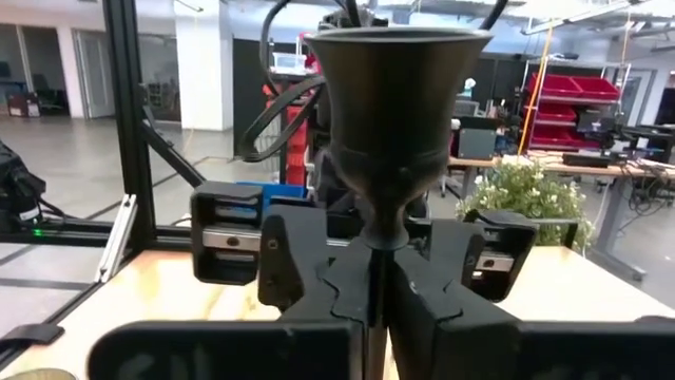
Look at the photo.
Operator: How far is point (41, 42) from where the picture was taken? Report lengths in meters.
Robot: 4.352 meters from the camera.
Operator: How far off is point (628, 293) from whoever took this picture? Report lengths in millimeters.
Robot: Approximately 314 millimeters.
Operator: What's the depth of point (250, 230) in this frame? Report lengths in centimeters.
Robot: Its depth is about 17.7 centimeters.
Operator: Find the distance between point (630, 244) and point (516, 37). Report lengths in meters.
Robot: ~2.521 meters
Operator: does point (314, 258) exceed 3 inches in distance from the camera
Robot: yes
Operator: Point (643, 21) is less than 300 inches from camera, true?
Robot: yes
